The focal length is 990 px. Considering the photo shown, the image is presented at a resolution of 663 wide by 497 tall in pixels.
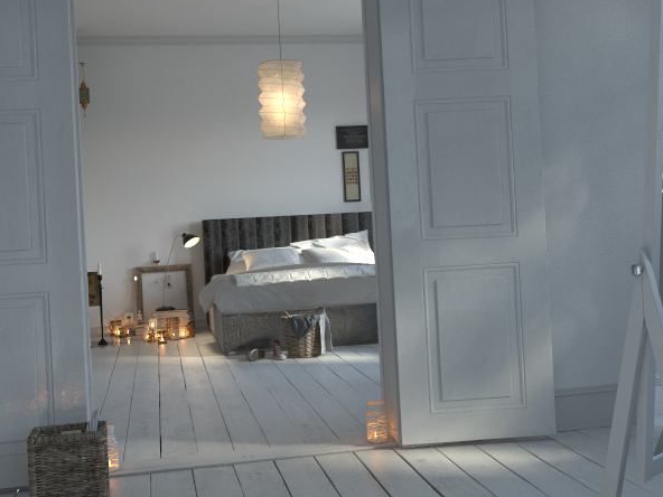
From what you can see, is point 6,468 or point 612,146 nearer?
point 6,468

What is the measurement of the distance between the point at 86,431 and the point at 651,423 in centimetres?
221

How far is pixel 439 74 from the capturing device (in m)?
4.20

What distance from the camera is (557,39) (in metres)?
4.41

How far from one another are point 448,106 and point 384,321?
100cm

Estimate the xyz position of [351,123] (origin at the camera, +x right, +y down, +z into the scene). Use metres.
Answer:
(0.20, -1.26, 9.93)

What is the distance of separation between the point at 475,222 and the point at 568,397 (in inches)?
36.5

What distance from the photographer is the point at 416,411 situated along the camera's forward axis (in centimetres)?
424

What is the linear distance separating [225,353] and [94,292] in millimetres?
1931

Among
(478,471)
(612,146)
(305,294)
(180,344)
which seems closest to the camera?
(478,471)

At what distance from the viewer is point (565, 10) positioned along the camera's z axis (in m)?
4.41

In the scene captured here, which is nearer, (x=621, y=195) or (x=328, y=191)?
(x=621, y=195)

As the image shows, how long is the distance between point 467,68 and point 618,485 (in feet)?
7.64

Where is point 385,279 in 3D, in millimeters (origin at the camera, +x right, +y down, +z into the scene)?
(241, 135, 4386)

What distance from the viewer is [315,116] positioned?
32.4ft

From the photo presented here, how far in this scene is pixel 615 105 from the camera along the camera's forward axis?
4459 mm

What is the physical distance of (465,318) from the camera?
424 centimetres

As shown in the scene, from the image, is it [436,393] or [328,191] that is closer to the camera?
[436,393]

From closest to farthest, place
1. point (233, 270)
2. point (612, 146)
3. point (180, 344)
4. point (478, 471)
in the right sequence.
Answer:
1. point (478, 471)
2. point (612, 146)
3. point (180, 344)
4. point (233, 270)

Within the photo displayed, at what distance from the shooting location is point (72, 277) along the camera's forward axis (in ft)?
13.1

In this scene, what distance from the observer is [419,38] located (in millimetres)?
4204

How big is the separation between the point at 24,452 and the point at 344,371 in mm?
2855

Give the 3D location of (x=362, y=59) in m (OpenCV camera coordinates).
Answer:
(0.31, -1.90, 9.94)
